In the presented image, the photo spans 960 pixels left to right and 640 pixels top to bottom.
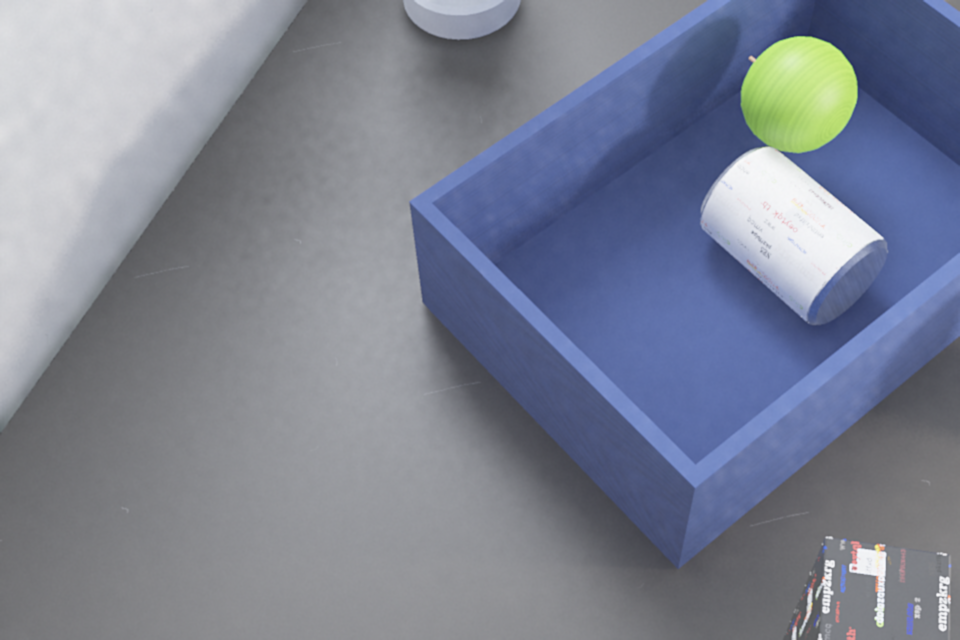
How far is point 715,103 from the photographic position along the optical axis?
1103mm

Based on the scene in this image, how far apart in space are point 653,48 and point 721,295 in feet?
0.579

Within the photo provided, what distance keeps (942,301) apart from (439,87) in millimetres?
424

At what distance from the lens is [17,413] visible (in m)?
0.997

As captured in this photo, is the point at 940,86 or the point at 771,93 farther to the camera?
the point at 940,86

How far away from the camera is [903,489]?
0.944 meters

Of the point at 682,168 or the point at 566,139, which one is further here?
the point at 682,168

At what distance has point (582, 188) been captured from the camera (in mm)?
1053

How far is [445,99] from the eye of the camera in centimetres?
112.7

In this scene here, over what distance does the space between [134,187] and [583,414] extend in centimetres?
38.1

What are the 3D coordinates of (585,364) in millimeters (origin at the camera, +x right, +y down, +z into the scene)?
(62, 26, 863)

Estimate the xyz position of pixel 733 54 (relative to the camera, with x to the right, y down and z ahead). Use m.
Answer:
(0.184, -0.193, 1.067)

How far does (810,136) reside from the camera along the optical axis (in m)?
0.978

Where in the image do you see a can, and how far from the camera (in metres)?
(792,235), 0.964 metres

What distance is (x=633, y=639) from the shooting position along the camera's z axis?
0.899 metres

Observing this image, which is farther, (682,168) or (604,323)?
(682,168)

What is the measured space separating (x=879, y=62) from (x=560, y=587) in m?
0.459

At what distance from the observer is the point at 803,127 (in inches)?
38.24
